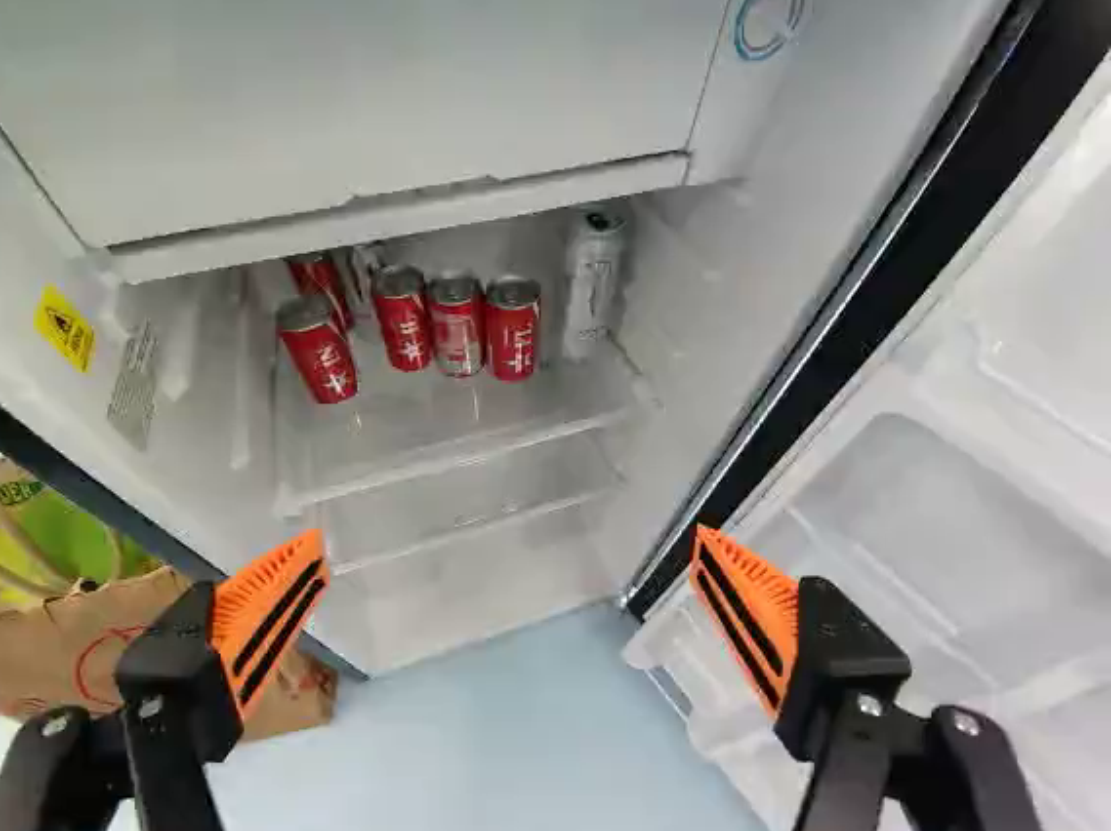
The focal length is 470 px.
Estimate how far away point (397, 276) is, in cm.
47.0
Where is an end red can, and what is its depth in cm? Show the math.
Location: (397, 283)
Endpoints: (395, 268), (410, 371)
Apparent span = sqrt((410 - 395)^2 + (371 - 268)^2) = 104 px
Real span: about 10.9 cm
Depth = focal length * real span / apparent span = 470 * 10.9 / 104 = 49.3 cm
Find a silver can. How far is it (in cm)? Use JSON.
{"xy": [596, 242], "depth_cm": 42.7}
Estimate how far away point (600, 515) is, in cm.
75.6
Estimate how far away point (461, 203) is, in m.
0.273
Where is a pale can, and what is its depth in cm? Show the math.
Location: (453, 293)
Endpoints: (452, 273), (460, 374)
Apparent span = sqrt((460 - 452)^2 + (374 - 273)^2) = 101 px
Real span: about 10.5 cm
Depth = focal length * real span / apparent span = 470 * 10.5 / 101 = 48.9 cm
